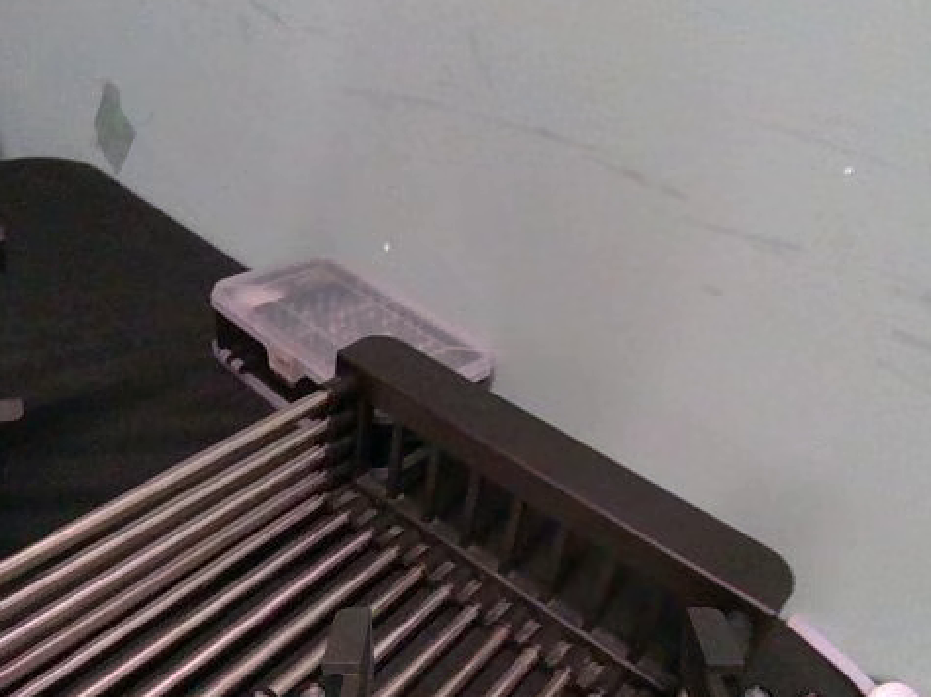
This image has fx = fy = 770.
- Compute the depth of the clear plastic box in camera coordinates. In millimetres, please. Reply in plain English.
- The clear plastic box has a depth from the camera of 449 millimetres.
